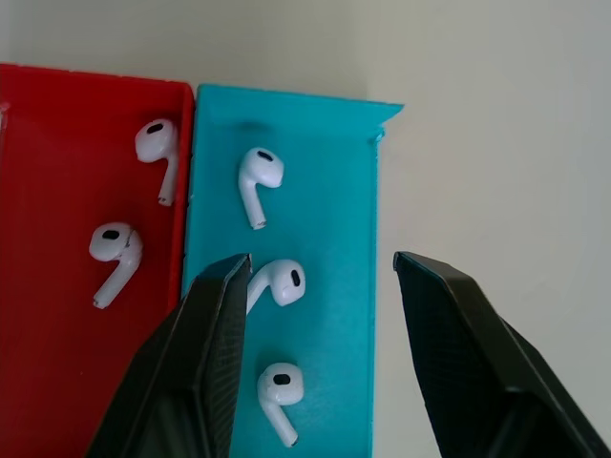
**distance camera point (x=84, y=295)**
It's about 15.6 cm away.

**the camera and point (x=200, y=134) less than 30 cm apart?**
Yes.

**What is the depth value of point (x=333, y=354)?**
Close to 16.8 cm.

**Say how far point (x=222, y=232) is from point (x=167, y=118).**
Roughly 5.6 cm.

**From this vantage point, how far off is point (x=167, y=118)?**
16.4 cm.

**Roughly how far is point (x=84, y=295) from point (x=333, y=354) in the actual scene?**
The distance is about 11.0 cm.

**What depth does the camera see point (x=248, y=145) at?**
The depth is 17.2 cm.

